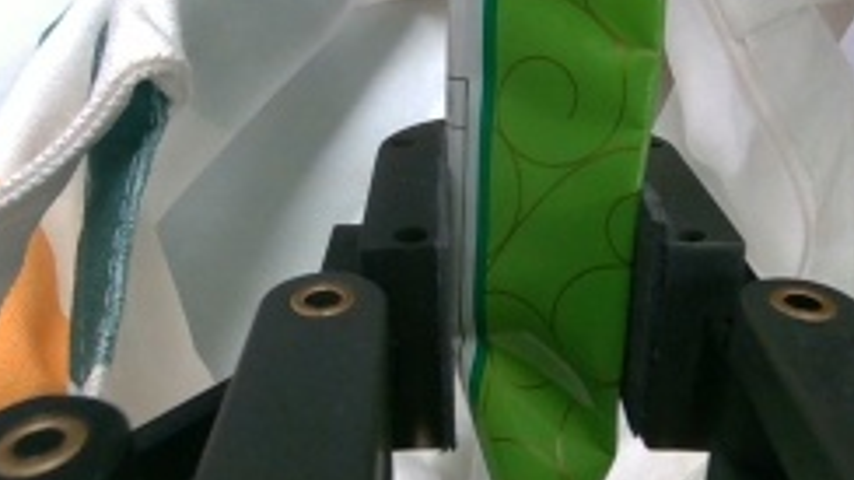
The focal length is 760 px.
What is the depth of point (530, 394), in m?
0.094
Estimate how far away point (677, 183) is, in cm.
9.4
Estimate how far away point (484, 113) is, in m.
0.088
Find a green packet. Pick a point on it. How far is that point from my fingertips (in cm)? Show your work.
Where the fingertips would meet: pixel (502, 173), depth ≈ 10.8 cm
Green packet: pixel (565, 22), depth ≈ 8.5 cm
Forward = object depth - fingertip depth = 8.5 - 10.8 = -2.3 cm
Right of the fingertips ≈ 0.6 cm
Down from the fingertips ≈ -1.6 cm
Total distance = √(forward² + right² + down²) = √((-2.3)² + 0.6² + (-1.6)²) = 2.9 cm
